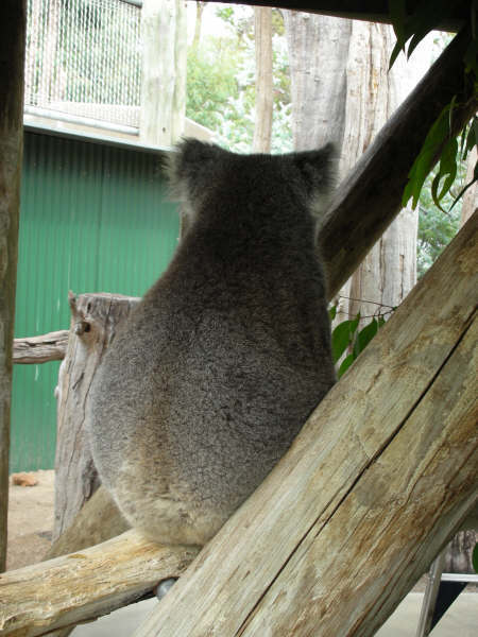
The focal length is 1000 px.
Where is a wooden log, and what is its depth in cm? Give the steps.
Location: (74, 397)
Opposite edges: (55, 537), (98, 295)
Apparent span = √((98 − 55)² + (537 − 295)²) = 246 px
Real span ≈ 71.1 cm
Depth = focal length × real span / apparent span = 1000 × 71.1 / 246 = 289.0 cm
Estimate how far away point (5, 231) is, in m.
2.07
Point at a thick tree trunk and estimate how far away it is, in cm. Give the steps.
Location: (383, 170)
Opposite edges: (78, 531), (464, 38)
Apparent span = √((464 − 78)² + (531 − 38)²) = 626 px
Real span ≈ 147.8 cm
Depth = focal length × real span / apparent span = 1000 × 147.8 / 626 = 236.1 cm
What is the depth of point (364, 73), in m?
3.35
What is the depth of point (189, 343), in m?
1.85
